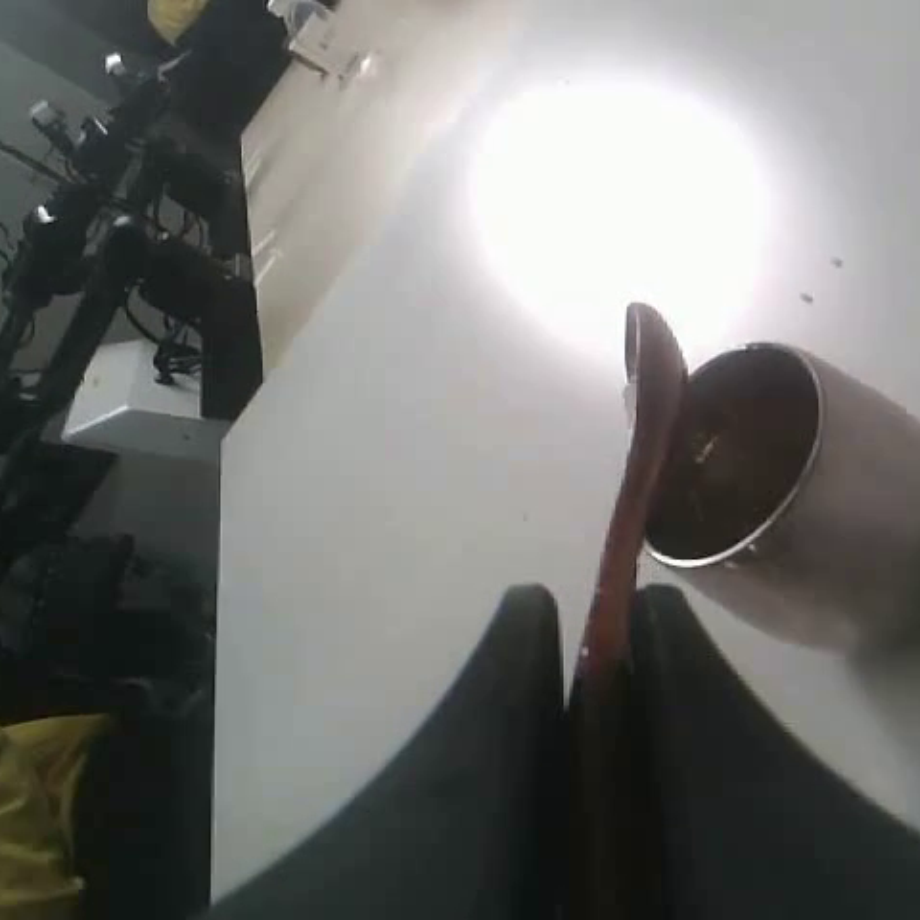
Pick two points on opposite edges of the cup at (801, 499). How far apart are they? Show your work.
Physical size ≈ 6.8 cm
Opposite edges: (735, 614), (868, 386)
Size in pixels = √((868 − 735)² + (614 − 386)²) = 264 px
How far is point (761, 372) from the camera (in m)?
0.250
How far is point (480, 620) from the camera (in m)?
0.440
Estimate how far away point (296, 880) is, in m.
0.063
